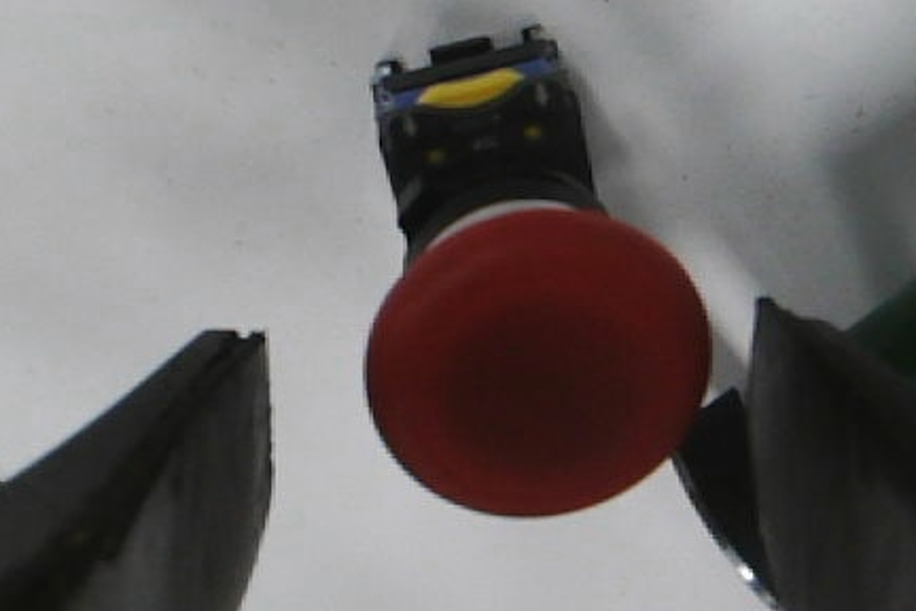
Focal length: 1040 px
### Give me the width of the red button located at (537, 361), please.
3.7 cm

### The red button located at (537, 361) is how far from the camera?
About 11.1 cm from the camera.

